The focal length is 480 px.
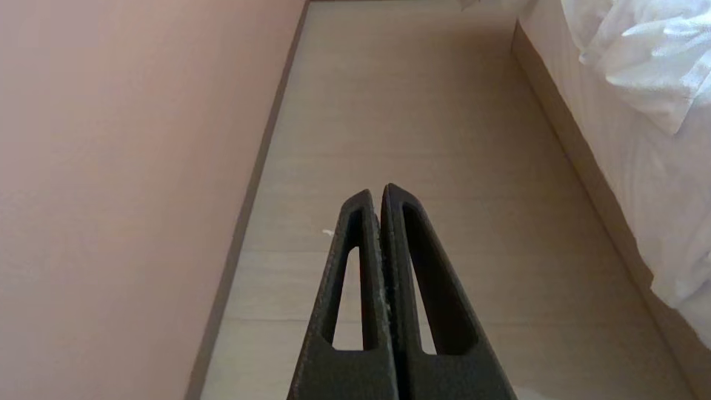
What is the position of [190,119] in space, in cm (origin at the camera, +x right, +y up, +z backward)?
(-29.0, 14.0, -84.2)

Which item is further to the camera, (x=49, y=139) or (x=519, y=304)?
(x=519, y=304)

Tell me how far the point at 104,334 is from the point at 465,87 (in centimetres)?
141.6

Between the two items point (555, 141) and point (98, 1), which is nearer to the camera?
point (98, 1)

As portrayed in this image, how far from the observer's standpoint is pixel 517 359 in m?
0.891

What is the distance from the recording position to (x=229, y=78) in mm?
1078

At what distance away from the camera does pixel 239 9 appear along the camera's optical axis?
1160 millimetres

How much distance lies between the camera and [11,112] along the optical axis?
41.4 centimetres

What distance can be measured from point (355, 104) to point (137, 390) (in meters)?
1.171

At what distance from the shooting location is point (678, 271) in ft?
1.875

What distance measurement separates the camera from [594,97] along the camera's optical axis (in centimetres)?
81.9

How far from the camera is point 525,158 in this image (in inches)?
53.60

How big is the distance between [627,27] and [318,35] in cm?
155.3

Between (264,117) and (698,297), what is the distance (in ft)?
3.656

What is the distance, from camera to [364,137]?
1.463 m

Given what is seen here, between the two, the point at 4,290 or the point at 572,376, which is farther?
the point at 572,376

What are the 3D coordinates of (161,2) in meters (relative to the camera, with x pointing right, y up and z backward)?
(-0.295, 0.298, -0.732)

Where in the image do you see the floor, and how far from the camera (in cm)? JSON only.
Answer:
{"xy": [424, 101], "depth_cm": 160.9}
